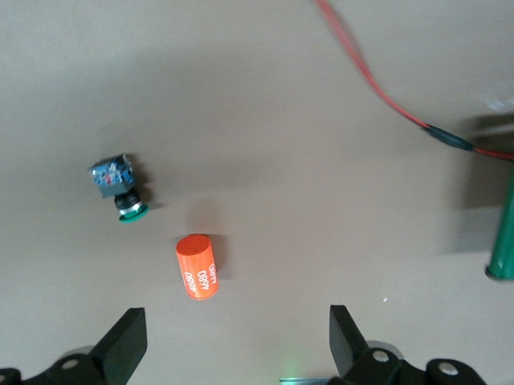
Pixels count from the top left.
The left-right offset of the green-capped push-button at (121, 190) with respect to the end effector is 15.2 cm left.
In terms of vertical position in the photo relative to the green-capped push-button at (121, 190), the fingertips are further down.
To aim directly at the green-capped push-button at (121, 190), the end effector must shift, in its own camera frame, up.
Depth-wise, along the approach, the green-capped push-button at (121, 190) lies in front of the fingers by 20.4 cm.
